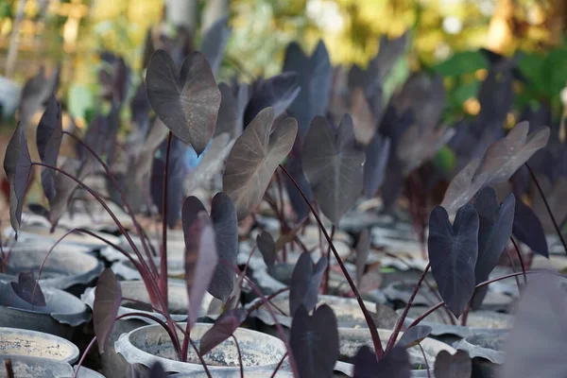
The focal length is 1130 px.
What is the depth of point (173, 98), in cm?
167.1
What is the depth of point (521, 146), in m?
1.768
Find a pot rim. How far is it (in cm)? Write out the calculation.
Location: (184, 366)
Opposite edges: (114, 349), (284, 352)
Span in the image = √((284 − 114)² + (352 − 349)²) = 170 px
True span ≈ 25.1 cm
Distance from the camera = focal length × true span ÷ span in the image = 1130 × 25.1 ÷ 170 = 166.8 cm
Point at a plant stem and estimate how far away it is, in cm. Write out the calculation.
Location: (344, 270)
Opposite edges: (280, 164), (382, 355)
Span in the image = √((382 − 280)² + (355 − 164)²) = 217 px
True span ≈ 31.8 cm
Distance from the camera = focal length × true span ÷ span in the image = 1130 × 31.8 ÷ 217 = 165.6 cm
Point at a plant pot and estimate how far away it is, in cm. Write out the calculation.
Location: (216, 359)
Opposite edges: (114, 346), (284, 353)
Span in the image = √((284 − 114)² + (353 − 346)²) = 170 px
True span ≈ 27.4 cm
Distance from the camera = focal length × true span ÷ span in the image = 1130 × 27.4 ÷ 170 = 182.1 cm
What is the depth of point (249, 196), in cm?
165.4
